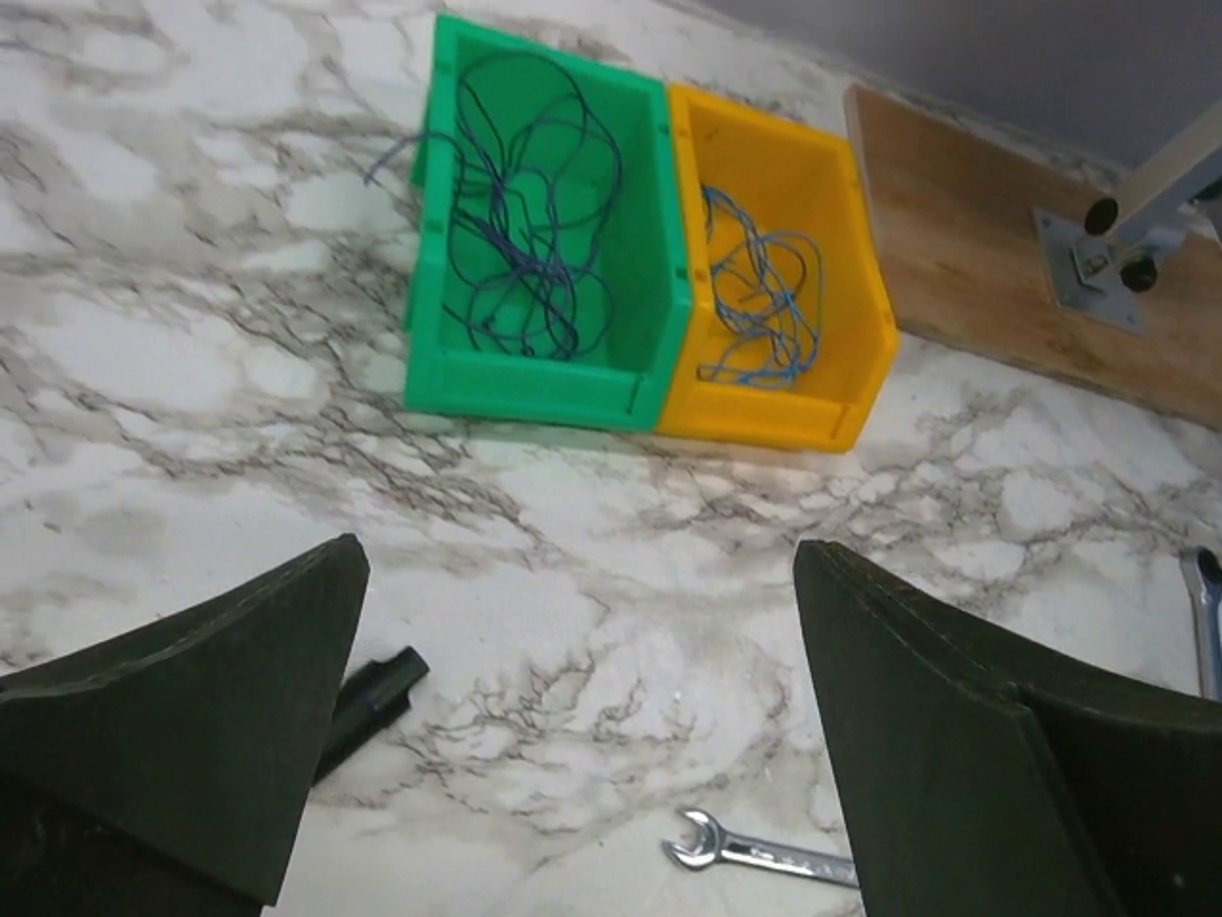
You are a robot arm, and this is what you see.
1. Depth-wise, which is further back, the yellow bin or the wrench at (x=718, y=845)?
The yellow bin.
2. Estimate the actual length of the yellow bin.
It's about 18.3 cm long.
